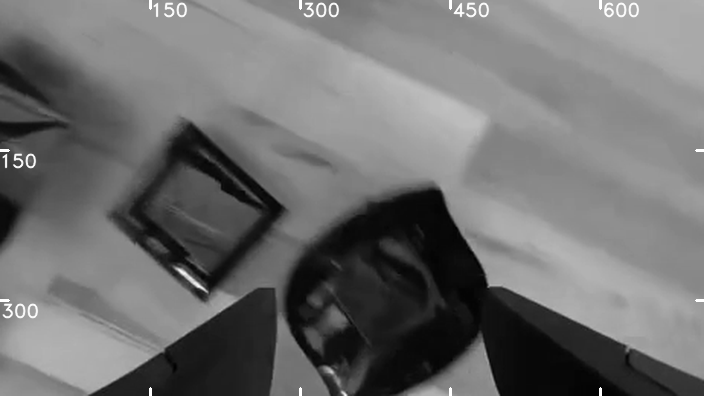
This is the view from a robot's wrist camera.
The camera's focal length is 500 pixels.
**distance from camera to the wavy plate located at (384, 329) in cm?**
22.6 cm.

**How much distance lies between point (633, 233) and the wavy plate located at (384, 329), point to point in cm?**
12.3 cm.

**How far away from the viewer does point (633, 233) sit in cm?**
22.8 cm.

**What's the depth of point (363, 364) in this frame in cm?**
22.9 cm.

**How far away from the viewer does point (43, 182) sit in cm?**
22.3 cm.

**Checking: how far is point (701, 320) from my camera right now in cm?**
23.2 cm.

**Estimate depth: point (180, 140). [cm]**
23.0 cm.

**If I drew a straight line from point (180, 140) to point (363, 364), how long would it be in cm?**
13.5 cm.

